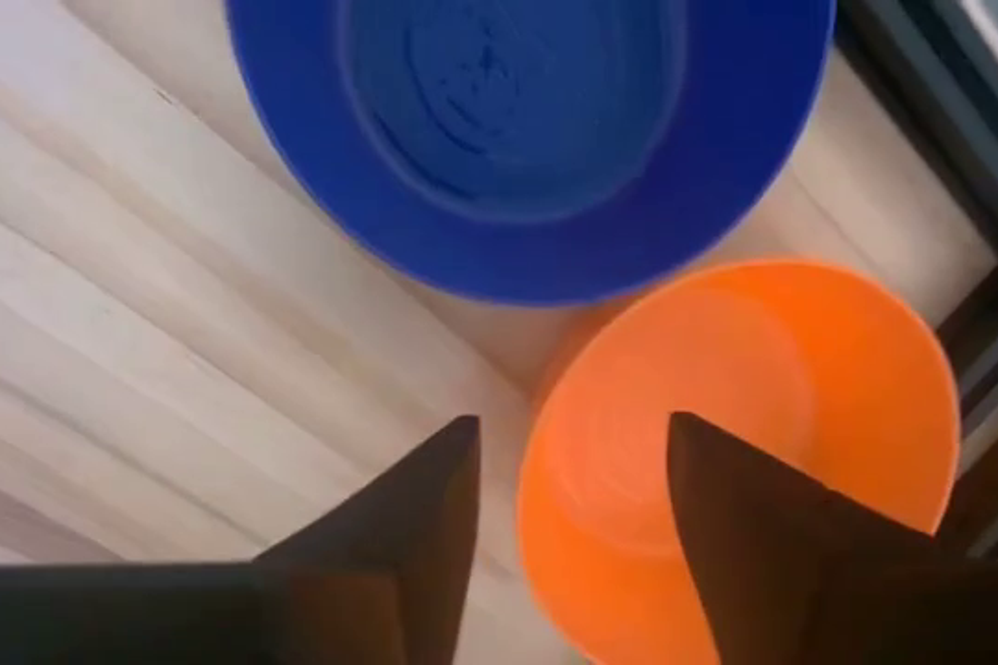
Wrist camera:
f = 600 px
### If you were moving the orange bowl at [775, 348] instead, would you move it left or right, as the camera sees it, to put it dead centre?
A. right
B. left
B

### Suppose the lens faces south horizontally: is the orange bowl at [775, 348] more to the west or east of the image centre?
A. west
B. east
A

